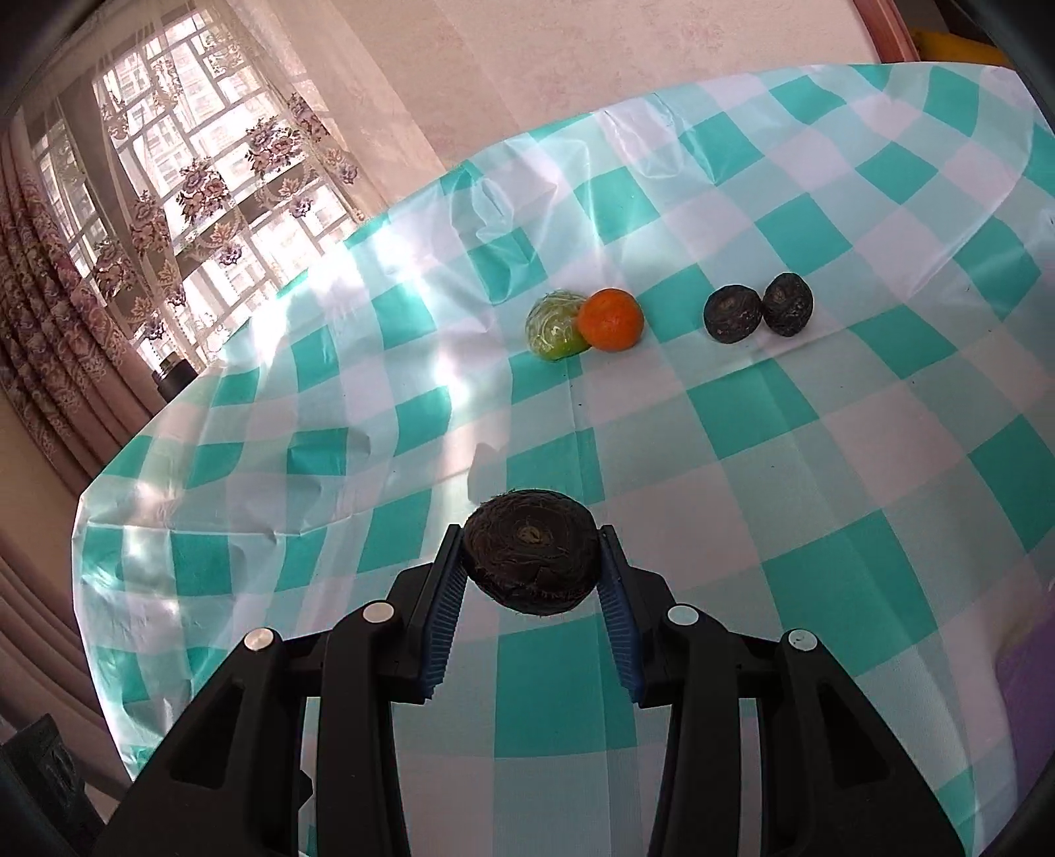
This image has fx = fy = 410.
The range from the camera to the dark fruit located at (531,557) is 10.4 cm.
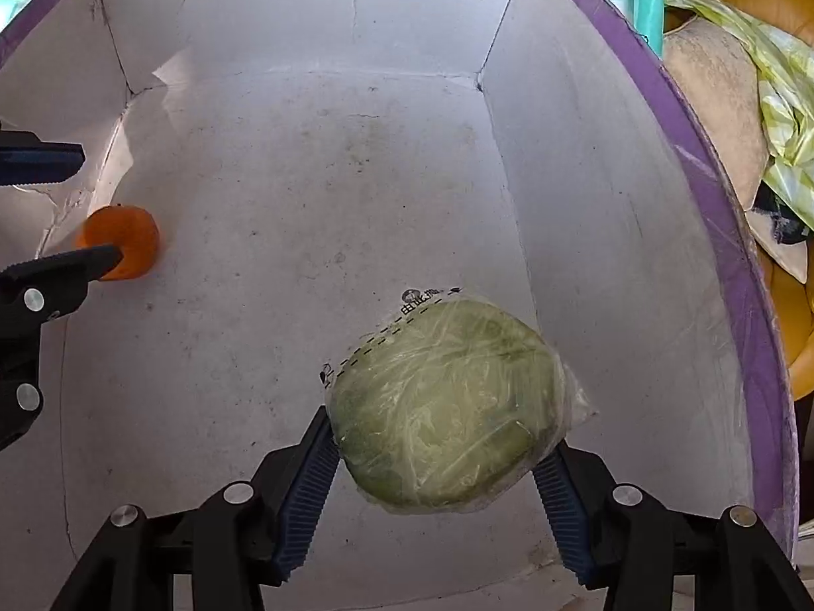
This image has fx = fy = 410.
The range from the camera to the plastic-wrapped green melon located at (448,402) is 9.5 cm.
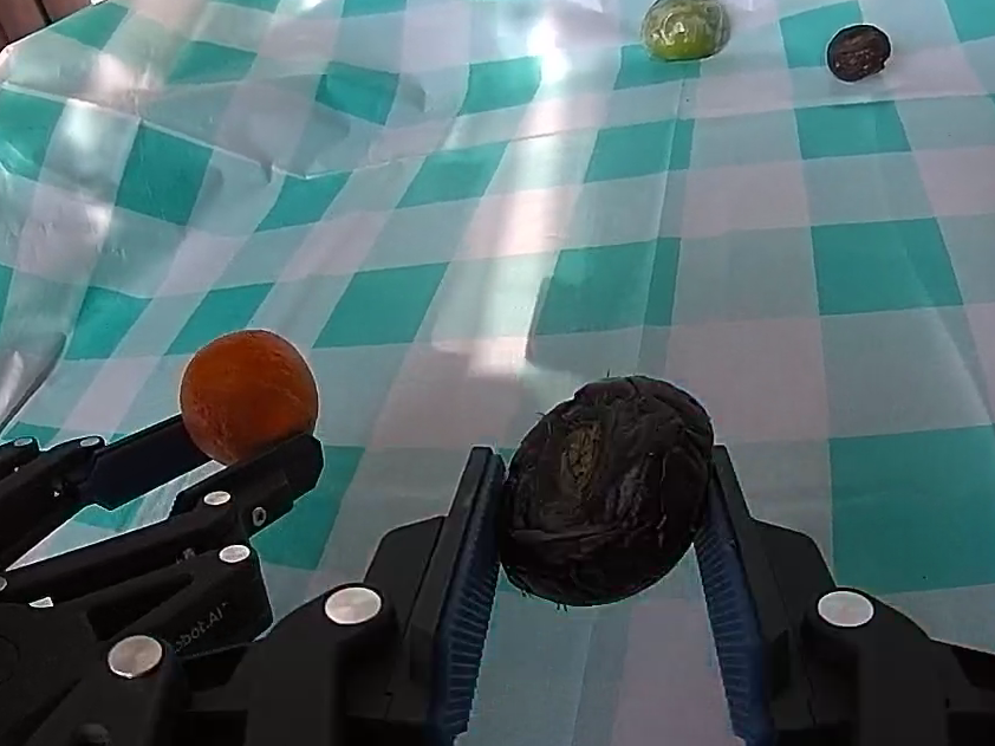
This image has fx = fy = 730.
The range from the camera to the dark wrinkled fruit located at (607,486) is 10.4 cm.
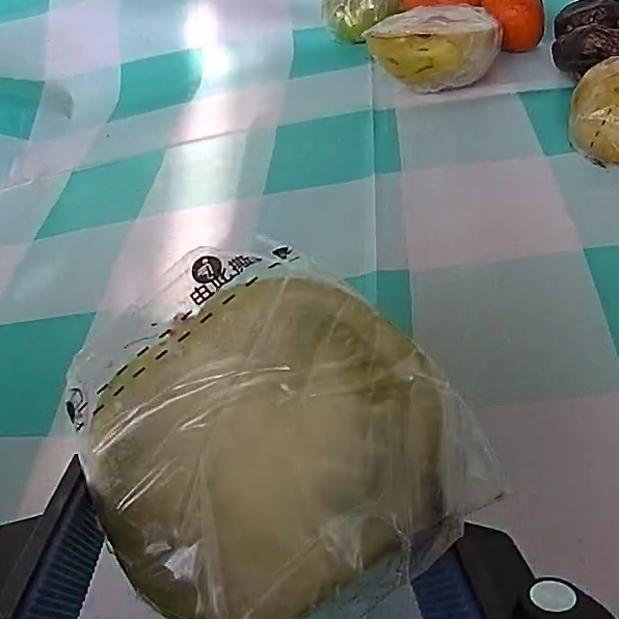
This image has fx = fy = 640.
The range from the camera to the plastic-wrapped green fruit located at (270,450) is 9.5 cm.
